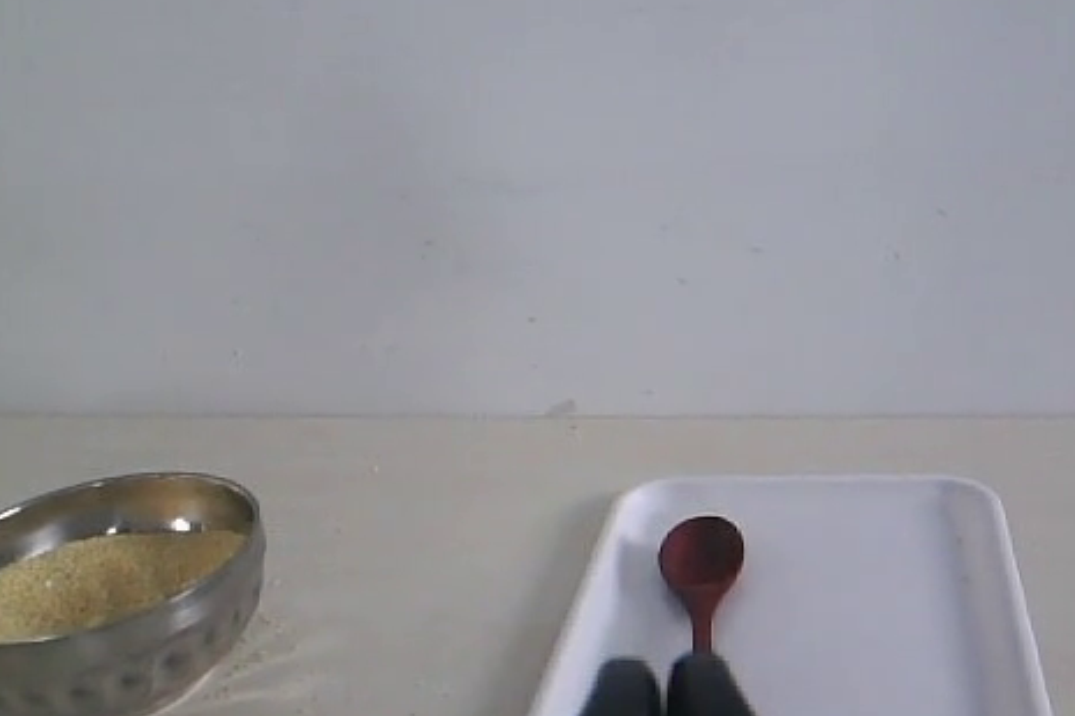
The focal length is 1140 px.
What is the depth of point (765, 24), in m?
0.586
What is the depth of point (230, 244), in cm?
70.9
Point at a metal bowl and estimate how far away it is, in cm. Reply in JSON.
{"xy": [114, 673], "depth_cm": 44.1}
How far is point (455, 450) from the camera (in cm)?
70.0
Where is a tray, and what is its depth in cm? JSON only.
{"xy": [872, 626], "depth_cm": 49.9}
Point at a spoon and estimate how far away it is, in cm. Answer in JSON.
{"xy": [703, 552], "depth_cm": 54.0}
